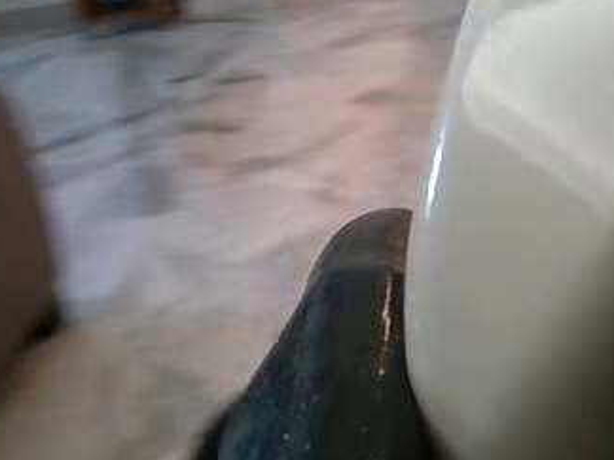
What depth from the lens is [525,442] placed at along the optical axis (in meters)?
0.058

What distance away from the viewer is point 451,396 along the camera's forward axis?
0.060m

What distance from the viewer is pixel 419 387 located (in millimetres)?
65

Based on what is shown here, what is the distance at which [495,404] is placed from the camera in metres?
0.058

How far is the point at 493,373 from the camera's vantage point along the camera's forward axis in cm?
5.8
